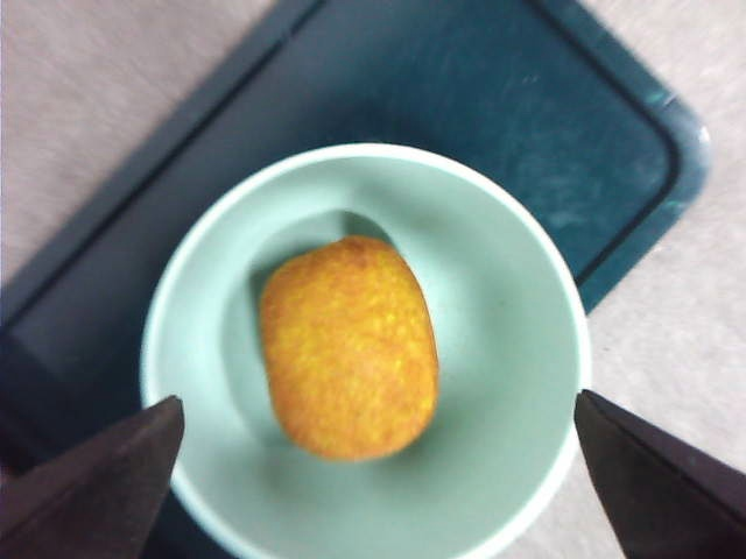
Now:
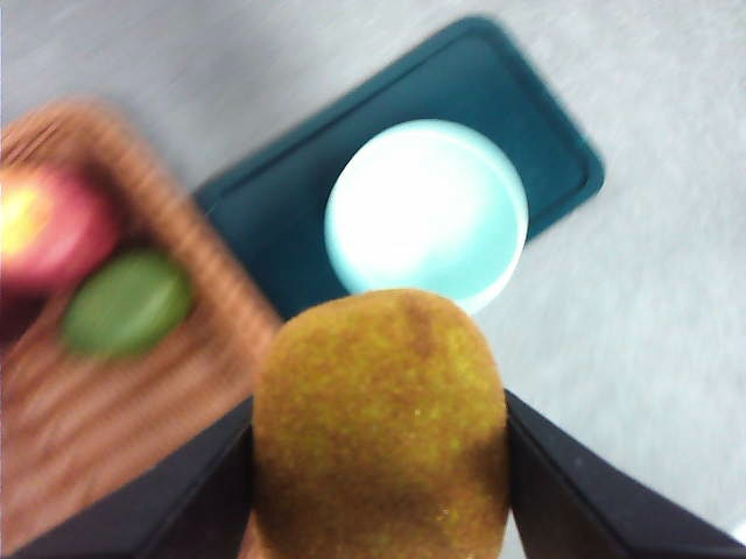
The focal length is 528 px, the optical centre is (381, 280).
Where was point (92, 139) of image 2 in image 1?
out of view
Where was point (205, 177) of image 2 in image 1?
out of view
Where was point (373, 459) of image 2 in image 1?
moved
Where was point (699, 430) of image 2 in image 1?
out of view
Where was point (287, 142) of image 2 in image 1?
[94, 220]
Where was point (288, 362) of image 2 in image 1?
moved
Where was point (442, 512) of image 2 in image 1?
moved
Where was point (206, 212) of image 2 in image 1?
out of view
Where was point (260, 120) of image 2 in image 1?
[41, 186]
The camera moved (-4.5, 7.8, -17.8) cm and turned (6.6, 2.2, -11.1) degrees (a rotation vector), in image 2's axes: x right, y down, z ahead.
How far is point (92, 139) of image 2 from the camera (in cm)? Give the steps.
Match in image 1: out of view, so can't triangulate
Depth by eye ≈ 31.0 cm
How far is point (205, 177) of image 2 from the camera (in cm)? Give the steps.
Match in image 1: out of view, so can't triangulate
Depth by eye ≈ 37.6 cm
